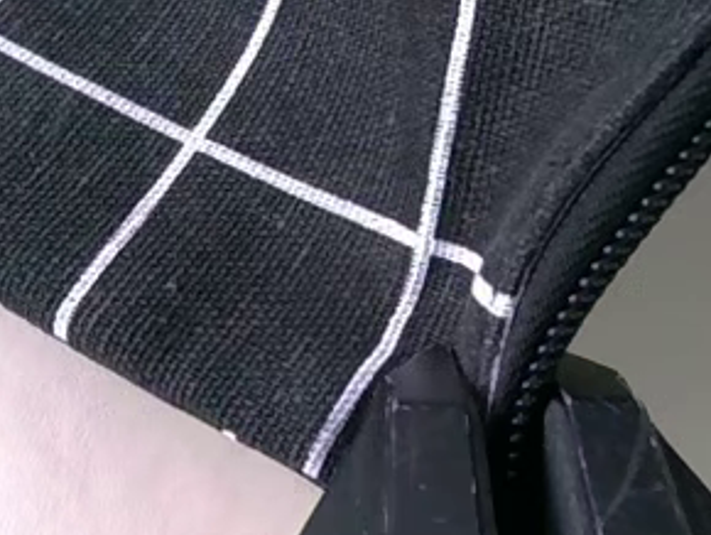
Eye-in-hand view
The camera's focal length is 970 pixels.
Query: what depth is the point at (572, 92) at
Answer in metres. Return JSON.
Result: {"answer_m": 0.098}
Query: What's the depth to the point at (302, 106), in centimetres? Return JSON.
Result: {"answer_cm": 12.2}
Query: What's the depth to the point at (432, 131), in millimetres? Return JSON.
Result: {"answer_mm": 110}
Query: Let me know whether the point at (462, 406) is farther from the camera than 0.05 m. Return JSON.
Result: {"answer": true}
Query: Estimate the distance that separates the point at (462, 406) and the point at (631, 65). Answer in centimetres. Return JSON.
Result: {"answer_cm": 3.7}
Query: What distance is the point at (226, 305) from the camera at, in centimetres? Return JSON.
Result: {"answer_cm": 11.7}
